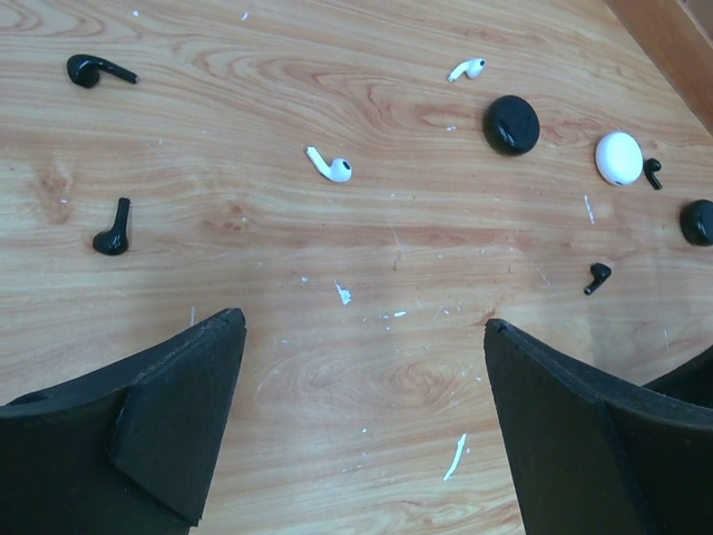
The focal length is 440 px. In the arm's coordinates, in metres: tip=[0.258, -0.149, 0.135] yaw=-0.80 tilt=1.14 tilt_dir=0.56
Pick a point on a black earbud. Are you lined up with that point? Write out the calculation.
Black earbud: at (82, 66)
Where the gripper would land, going straight down: (277, 341)
Gap right in the picture ≈ -0.117 m
Gap up in the picture ≈ 0.138 m
Picture right, in the arm's axes = (cos(yaw), sin(yaw)) = (cos(-0.80), sin(-0.80)) = (0.697, -0.717)
Picture up, in the arm's axes = (-sin(yaw), cos(yaw)) = (0.717, 0.697)
Move = gap right * picture right + gap up * picture up = -0.117 * (0.697, -0.717) + 0.138 * (0.717, 0.697) = (0.017, 0.180) m
New position = tip + move = (0.258, -0.149) + (0.017, 0.180) = (0.275, 0.031) m
Length of the move = sqrt(0.017^2 + 0.180^2) = 0.181 m
Lined up (within 0.02 m)? 0.181 >= 0.02, so no
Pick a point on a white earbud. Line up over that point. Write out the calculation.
White earbud: at (338, 172)
Where the gripper would land, going straight down: (277, 341)
Gap right in the picture ≈ 0.029 m
Gap up in the picture ≈ 0.109 m
Picture right, in the arm's axes = (cos(yaw), sin(yaw)) = (cos(-0.80), sin(-0.80)) = (0.697, -0.717)
Picture up, in the arm's axes = (-sin(yaw), cos(yaw)) = (0.717, 0.697)
Move = gap right * picture right + gap up * picture up = 0.029 * (0.697, -0.717) + 0.109 * (0.717, 0.697) = (0.098, 0.055) m
New position = tip + move = (0.258, -0.149) + (0.098, 0.055) = (0.356, -0.094) m
Length of the move = sqrt(0.098^2 + 0.055^2) = 0.112 m
Lined up to begin with (within 0.02 m)? 0.112 >= 0.02, so no
